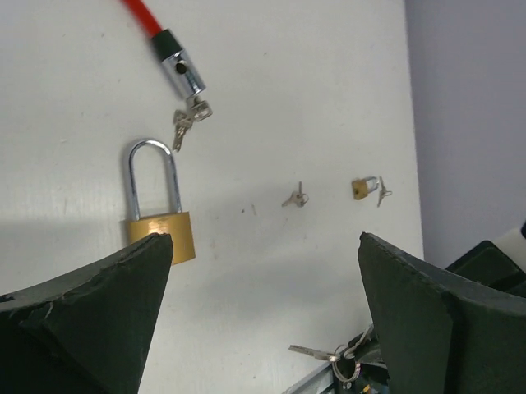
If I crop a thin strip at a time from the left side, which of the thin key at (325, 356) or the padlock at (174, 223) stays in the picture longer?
the thin key
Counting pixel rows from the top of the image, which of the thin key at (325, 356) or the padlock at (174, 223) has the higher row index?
the thin key
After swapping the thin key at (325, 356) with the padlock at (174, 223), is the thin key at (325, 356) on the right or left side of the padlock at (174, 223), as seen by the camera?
left
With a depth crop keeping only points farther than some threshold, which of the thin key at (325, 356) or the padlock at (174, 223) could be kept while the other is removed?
the thin key
